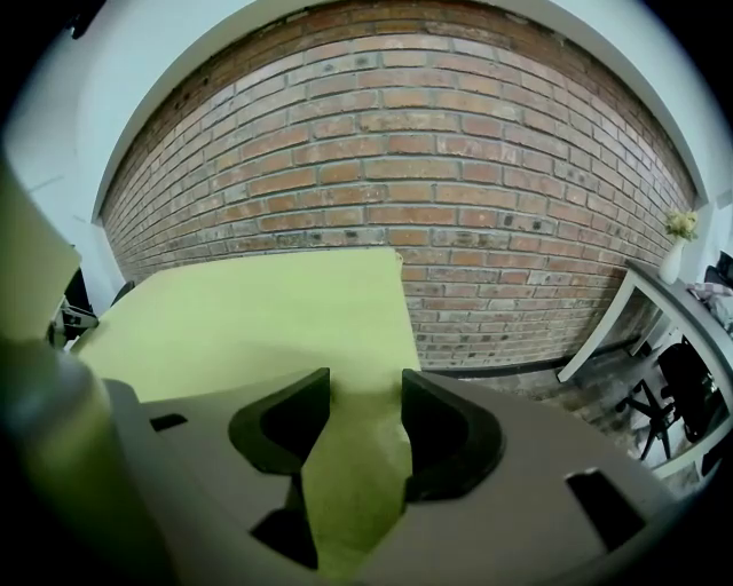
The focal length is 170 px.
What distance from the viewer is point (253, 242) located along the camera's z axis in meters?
0.54

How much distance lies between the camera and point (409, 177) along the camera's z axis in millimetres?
386

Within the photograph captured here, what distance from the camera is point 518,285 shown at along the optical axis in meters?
0.49

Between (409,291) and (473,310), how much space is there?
254 millimetres

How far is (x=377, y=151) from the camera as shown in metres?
0.36

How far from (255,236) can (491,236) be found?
754 millimetres

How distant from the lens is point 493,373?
74.2 centimetres

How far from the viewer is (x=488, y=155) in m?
0.32

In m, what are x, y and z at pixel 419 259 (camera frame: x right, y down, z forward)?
(0.157, -0.089, 0.497)

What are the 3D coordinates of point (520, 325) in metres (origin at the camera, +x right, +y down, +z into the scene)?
(0.635, 0.151, 0.569)

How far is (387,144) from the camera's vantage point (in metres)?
0.35

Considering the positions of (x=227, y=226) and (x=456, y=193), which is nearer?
(x=456, y=193)

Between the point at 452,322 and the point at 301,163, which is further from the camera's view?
the point at 452,322

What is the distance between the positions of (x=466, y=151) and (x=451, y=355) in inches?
29.50

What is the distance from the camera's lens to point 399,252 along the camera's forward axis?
19.51 inches

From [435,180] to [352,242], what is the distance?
28.4cm

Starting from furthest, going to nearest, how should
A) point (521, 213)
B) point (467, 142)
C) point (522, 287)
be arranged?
point (522, 287)
point (521, 213)
point (467, 142)

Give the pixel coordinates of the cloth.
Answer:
(354, 481)
